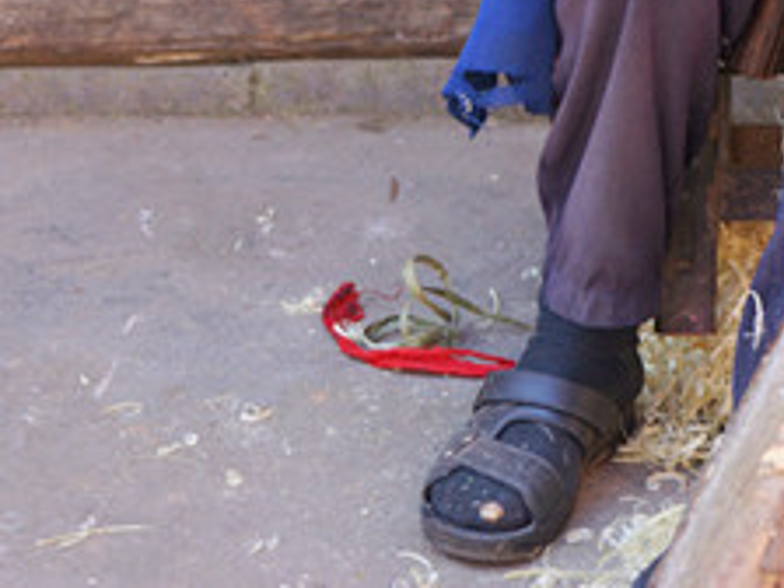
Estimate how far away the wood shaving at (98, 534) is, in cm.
382.9
